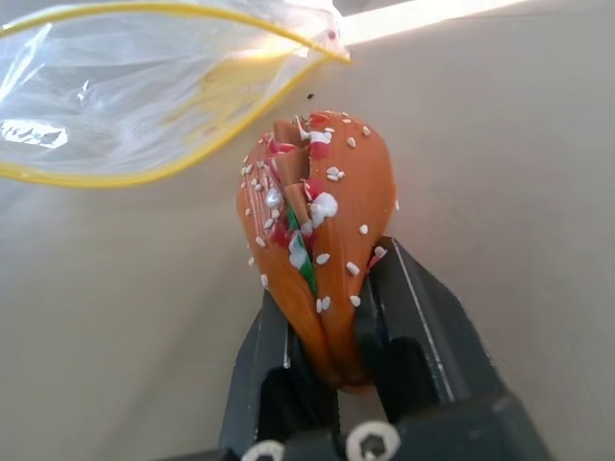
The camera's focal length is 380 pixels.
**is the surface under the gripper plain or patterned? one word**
Plain

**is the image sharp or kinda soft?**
It's a bit soft and hazy overall.

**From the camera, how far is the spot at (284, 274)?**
0.07 meters

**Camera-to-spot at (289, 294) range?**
0.07 meters

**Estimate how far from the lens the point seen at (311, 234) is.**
0.07 meters

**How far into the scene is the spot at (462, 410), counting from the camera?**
0.05 meters

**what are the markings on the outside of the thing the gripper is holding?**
It has small white seed-like specks scattered over it.

